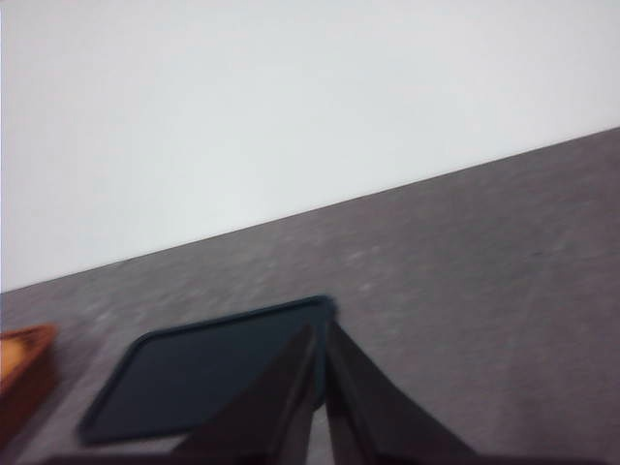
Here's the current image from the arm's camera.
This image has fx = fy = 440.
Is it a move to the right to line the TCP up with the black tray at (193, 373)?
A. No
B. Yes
A
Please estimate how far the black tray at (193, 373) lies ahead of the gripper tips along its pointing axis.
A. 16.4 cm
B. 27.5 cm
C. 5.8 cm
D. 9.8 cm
B
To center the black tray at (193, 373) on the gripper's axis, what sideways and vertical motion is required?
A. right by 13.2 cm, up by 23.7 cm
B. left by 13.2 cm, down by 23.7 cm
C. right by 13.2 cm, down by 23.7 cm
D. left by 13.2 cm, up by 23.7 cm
B
